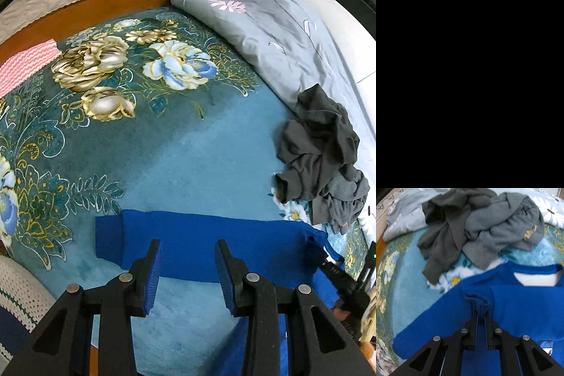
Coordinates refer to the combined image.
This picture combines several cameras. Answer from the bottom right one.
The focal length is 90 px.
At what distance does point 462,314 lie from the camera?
0.151 m

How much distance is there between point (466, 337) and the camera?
0.214 ft

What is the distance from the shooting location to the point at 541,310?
11.2 centimetres

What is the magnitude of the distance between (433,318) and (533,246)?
0.296m

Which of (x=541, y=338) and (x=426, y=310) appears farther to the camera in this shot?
(x=426, y=310)

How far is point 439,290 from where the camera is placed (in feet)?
0.677

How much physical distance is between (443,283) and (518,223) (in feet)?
0.754

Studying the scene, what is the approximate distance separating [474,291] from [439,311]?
89mm

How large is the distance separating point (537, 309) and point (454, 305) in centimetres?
15.2

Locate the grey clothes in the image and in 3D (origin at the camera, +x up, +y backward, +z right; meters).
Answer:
[478,225], at (0.128, -0.174, 0.016)

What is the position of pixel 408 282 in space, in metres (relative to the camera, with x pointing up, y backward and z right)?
(0.002, -0.254, -0.214)

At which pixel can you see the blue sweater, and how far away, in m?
[528, 303], 0.124 m

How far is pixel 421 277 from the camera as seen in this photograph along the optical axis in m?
0.237

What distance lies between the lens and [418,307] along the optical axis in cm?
21.4

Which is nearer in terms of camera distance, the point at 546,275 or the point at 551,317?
the point at 551,317

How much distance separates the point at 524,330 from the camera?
0.361 feet

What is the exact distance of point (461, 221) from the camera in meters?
0.184

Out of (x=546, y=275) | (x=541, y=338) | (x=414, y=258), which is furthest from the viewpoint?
(x=414, y=258)

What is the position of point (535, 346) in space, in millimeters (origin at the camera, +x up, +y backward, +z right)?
(-47, -39, 47)
